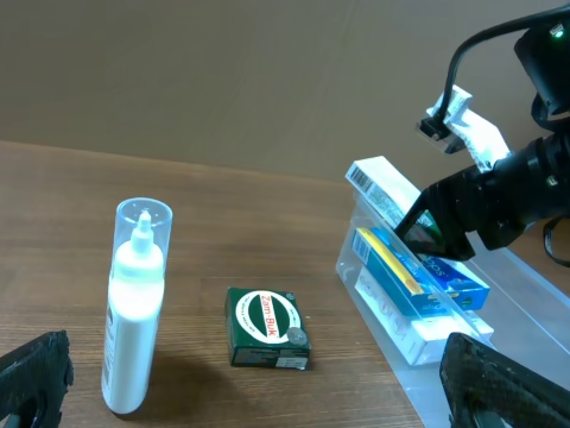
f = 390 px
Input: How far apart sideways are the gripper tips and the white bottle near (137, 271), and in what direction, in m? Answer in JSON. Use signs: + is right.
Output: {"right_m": -0.064}
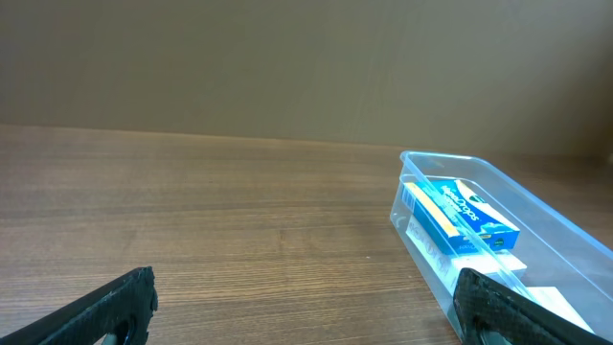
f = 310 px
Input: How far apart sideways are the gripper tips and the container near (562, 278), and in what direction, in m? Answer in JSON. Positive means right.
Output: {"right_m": 0.264}
